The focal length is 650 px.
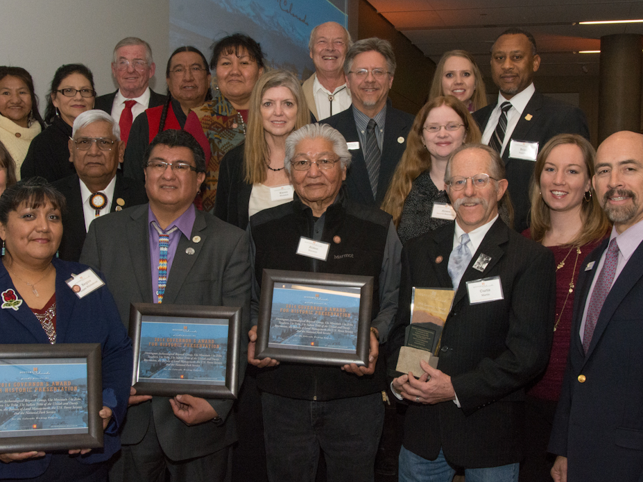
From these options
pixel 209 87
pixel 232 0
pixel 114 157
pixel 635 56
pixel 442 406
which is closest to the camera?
pixel 442 406

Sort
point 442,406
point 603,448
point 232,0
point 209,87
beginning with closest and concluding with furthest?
point 603,448 → point 442,406 → point 209,87 → point 232,0

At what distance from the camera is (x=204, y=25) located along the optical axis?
6.25 metres

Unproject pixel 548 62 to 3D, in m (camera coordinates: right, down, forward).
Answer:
(5.33, -4.20, 15.29)

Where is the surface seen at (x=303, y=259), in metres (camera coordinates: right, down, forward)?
(-0.08, 0.08, 2.83)

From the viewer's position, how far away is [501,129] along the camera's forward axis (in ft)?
13.1

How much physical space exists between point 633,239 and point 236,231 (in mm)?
1580

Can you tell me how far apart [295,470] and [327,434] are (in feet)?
0.67

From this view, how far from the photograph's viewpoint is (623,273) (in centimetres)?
217

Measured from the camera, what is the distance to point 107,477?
2.71 metres

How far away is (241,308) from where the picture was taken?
253cm

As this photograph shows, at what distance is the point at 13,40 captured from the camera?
14.1ft

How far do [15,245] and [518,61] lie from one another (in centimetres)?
323

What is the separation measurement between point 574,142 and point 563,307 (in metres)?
0.83

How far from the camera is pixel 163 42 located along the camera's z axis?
5.88 m

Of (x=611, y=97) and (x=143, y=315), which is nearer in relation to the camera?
(x=143, y=315)

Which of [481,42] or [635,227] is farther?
[481,42]

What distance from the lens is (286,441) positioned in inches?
107

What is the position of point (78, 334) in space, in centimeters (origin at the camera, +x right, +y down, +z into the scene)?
(-91, 35, 240)

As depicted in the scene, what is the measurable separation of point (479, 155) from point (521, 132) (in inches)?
50.8

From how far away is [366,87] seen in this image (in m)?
3.88

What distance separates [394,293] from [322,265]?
34 centimetres

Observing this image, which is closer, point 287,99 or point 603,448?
point 603,448
